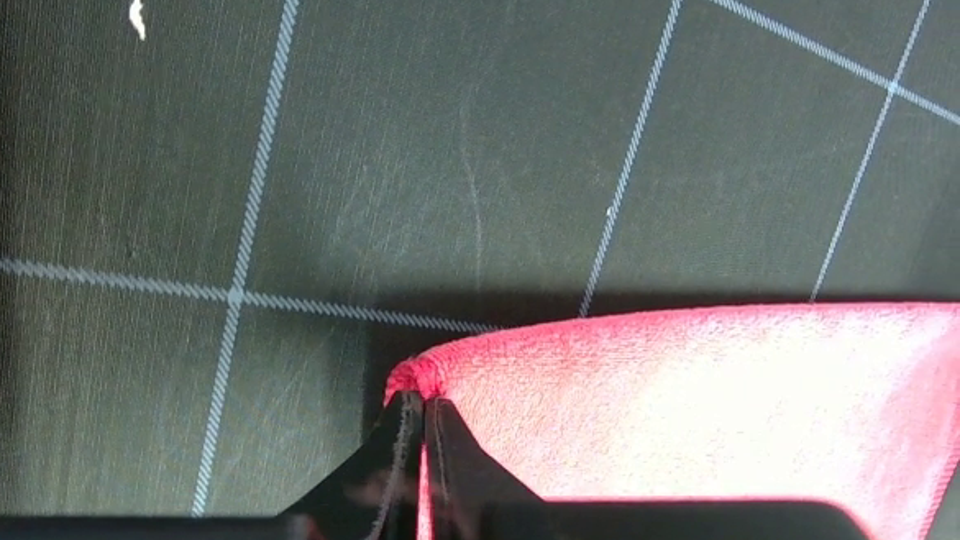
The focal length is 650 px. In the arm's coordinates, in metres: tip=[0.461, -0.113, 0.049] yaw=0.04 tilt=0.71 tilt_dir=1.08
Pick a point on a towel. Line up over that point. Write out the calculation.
Towel: pixel (822, 399)
Where the gripper would land: (375, 363)
Gap right in the image ≈ 0.181 m
Gap up in the image ≈ -0.038 m
Image right, in the arm's axes = (cos(yaw), sin(yaw)) = (cos(0.04), sin(0.04)) = (0.999, 0.040)
Image up, in the arm's axes = (-sin(yaw), cos(yaw)) = (-0.040, 0.999)
Move = gap right × image right + gap up × image up = 0.181 × (0.999, 0.040) + (-0.038) × (-0.040, 0.999) = (0.182, -0.031) m
New position = tip + move = (0.461, -0.113) + (0.182, -0.031) = (0.643, -0.144) m
Distance to move = √(0.182² + (-0.031)²) = 0.185 m
Lined up to begin with (within 0.02 m)? 0.185 ≥ 0.02, so no
